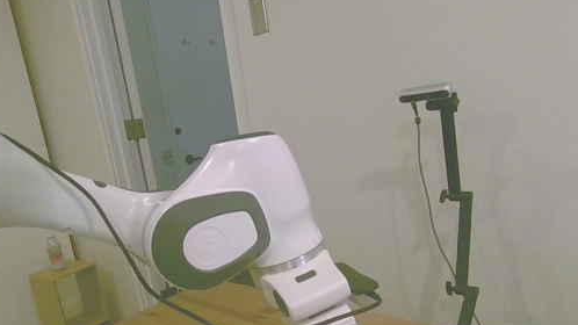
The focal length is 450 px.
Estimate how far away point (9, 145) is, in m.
0.393
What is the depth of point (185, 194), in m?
0.415
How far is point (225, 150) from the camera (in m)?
0.431
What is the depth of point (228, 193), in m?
0.417
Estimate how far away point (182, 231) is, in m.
0.391
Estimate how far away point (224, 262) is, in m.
0.408
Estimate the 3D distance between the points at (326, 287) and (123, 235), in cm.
23.0
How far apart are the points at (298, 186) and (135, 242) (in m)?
0.186
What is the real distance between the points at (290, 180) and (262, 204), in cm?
3.8
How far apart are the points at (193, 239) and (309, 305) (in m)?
0.121
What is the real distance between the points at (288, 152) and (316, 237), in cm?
9.1
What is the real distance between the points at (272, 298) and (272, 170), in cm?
13.0
